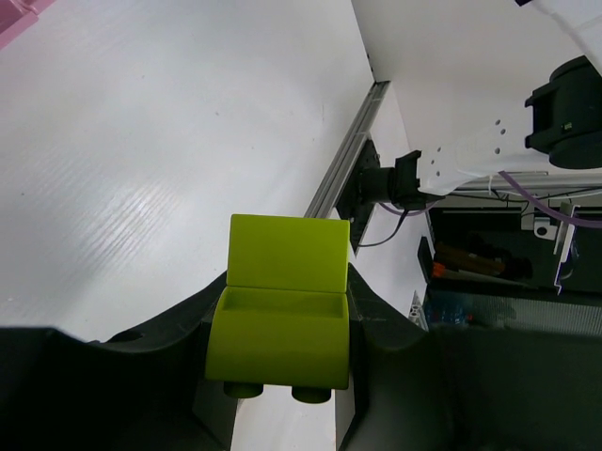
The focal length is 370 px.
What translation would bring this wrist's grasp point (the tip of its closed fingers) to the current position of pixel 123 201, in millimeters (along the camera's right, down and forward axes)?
(-137, -39, 147)

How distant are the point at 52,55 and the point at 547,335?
31.7 centimetres

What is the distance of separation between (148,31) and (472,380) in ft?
1.19

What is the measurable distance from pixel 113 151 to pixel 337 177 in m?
0.38

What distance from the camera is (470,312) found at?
4473 millimetres

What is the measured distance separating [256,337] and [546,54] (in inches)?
31.42

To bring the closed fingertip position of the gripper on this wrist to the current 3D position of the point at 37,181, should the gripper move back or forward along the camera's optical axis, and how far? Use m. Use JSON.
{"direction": "forward", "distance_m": 0.095}

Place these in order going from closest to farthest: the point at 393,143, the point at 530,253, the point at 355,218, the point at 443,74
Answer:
the point at 355,218 → the point at 443,74 → the point at 393,143 → the point at 530,253

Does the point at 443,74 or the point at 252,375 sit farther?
the point at 443,74

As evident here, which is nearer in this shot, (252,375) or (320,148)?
(252,375)

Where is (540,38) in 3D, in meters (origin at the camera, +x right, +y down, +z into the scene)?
(0.417, -0.332, 0.637)

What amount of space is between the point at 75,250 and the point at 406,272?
81.8 cm

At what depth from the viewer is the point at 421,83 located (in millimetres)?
778

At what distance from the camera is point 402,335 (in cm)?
7.6

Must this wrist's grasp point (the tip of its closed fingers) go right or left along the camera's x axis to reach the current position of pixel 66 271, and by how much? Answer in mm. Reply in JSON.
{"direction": "left", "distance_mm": 161}

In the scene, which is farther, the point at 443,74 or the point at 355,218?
the point at 443,74

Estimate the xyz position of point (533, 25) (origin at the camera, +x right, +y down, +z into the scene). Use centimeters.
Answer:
(39.9, -34.9, 62.7)

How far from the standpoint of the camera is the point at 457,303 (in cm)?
449.9

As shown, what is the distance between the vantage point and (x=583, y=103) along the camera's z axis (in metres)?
0.33

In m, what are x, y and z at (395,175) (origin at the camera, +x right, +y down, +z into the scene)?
(0.158, -0.090, 0.620)

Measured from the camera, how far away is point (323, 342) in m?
0.08

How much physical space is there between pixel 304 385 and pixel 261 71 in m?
0.43

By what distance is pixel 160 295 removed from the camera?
32.7 cm

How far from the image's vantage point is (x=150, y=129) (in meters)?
0.32

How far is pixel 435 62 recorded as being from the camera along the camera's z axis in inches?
28.95

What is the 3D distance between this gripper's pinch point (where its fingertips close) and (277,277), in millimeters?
52

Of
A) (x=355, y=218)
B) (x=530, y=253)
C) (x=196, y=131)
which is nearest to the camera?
(x=196, y=131)
